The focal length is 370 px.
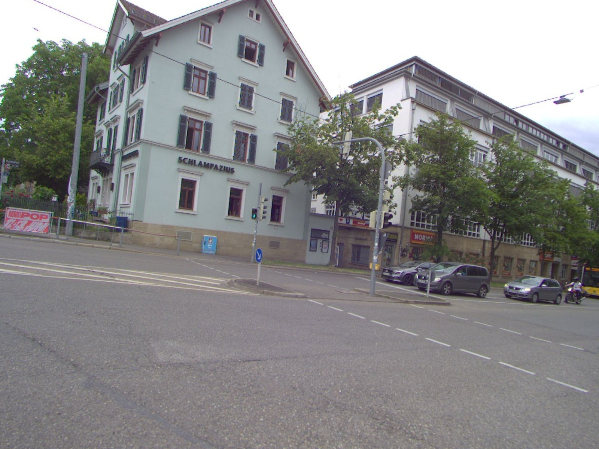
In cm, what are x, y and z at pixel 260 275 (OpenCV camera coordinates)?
(-168, 208, 1573)

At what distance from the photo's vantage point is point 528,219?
1121 inches

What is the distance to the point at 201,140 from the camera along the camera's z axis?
22.8 m

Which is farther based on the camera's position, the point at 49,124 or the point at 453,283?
the point at 49,124

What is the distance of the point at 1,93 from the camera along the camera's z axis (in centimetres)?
3585

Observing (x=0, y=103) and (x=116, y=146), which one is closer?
(x=116, y=146)

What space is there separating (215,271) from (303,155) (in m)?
9.39

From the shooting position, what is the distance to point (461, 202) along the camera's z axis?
26.6 metres

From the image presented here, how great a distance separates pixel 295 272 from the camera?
64.2ft

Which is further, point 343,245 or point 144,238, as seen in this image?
point 343,245

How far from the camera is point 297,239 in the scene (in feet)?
86.8

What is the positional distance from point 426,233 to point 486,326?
2497 centimetres

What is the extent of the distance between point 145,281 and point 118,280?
673mm

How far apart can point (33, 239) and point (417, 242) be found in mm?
28010

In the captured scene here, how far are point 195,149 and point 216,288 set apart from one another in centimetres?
1937

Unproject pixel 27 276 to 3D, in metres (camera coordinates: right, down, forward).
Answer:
(-5.65, 1.04, 7.78)

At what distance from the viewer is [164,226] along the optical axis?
21494 mm

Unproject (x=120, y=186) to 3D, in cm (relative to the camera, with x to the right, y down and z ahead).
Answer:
(-1152, -236, 2412)

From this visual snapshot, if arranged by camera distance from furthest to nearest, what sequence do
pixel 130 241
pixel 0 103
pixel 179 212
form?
1. pixel 0 103
2. pixel 179 212
3. pixel 130 241

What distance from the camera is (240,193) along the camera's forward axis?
25657 mm

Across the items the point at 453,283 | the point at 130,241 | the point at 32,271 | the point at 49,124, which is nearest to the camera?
the point at 32,271

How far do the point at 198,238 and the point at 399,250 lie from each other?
17769 mm

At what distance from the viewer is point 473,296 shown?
19476mm
